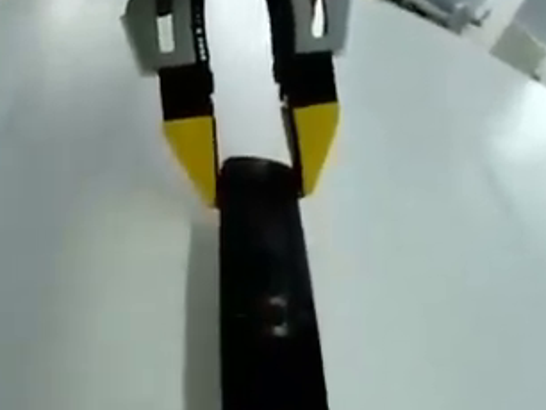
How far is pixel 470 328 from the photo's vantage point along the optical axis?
0.645 ft

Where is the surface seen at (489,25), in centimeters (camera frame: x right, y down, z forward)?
(192.9, -170.5, 274.5)

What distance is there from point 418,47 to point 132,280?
54.5 cm

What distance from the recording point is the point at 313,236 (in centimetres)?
20.8

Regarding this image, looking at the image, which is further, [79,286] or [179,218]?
[179,218]

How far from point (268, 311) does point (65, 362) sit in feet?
0.292

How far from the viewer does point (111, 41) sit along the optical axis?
29.5cm

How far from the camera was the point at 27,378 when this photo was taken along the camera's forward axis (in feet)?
0.387

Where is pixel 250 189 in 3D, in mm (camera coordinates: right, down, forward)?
(-10, -7, 161)

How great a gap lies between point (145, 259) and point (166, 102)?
0.074 meters

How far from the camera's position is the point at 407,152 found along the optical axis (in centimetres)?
29.7

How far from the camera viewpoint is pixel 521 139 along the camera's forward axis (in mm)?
430

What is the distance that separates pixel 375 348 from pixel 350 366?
0.018 metres

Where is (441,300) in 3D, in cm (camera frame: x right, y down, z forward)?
(10.1, 5.5, 20.4)

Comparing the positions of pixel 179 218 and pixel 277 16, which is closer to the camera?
pixel 277 16

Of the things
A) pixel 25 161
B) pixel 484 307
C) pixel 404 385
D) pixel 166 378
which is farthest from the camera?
pixel 484 307

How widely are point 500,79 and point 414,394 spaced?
67.8 cm

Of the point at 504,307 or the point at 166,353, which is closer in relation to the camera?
the point at 166,353

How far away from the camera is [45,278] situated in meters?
0.149

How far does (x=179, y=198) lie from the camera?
0.200 meters

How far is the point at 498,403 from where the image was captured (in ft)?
0.548

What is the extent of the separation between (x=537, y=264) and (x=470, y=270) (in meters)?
0.097

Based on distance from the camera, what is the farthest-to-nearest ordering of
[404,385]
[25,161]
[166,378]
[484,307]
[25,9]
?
[25,9] > [484,307] > [25,161] > [404,385] > [166,378]
